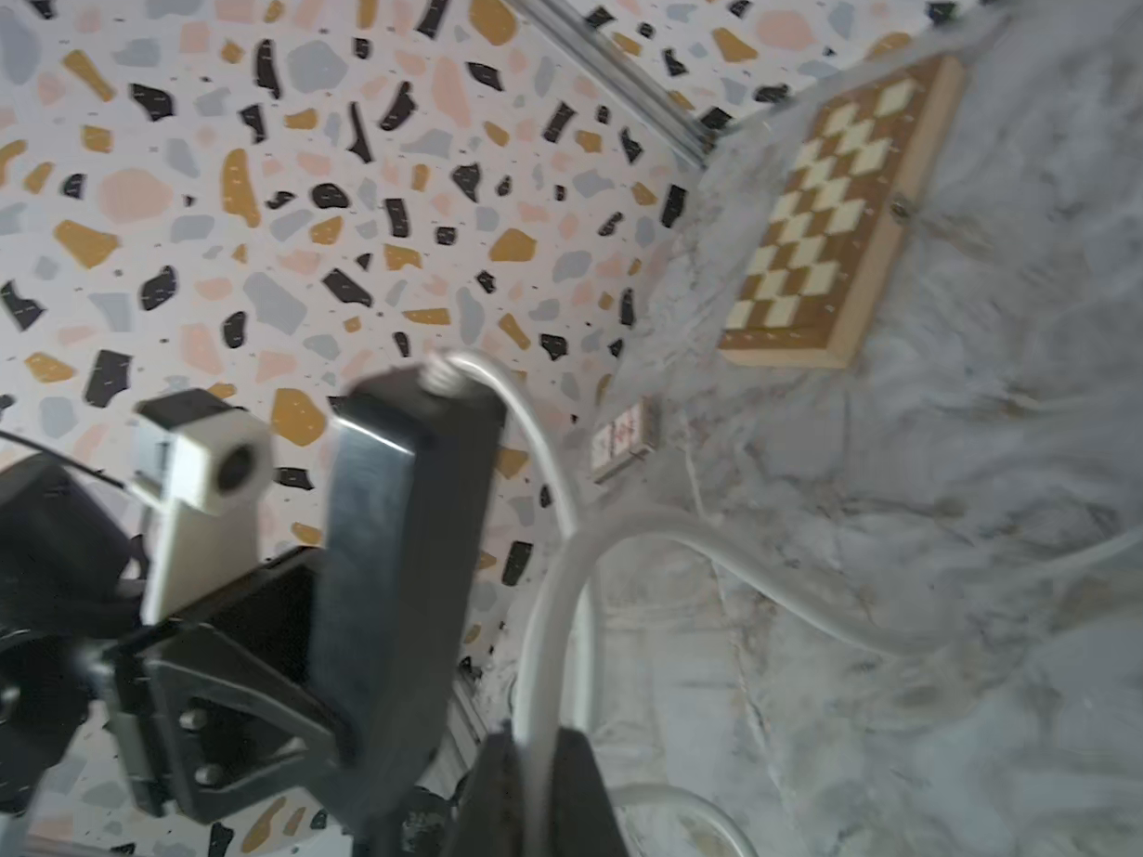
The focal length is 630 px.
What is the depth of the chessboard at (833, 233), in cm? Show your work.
Physical size ≈ 24.3 cm
Opposite edges: (779, 365), (901, 69)
Size in the image = √((901 − 779)² + (365 − 69)²) = 320 px
Depth = focal length × physical size / size in the image = 630 × 24.3 / 320 = 47.8 cm
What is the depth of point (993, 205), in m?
0.412
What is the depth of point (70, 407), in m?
0.632
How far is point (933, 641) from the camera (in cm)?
33.0
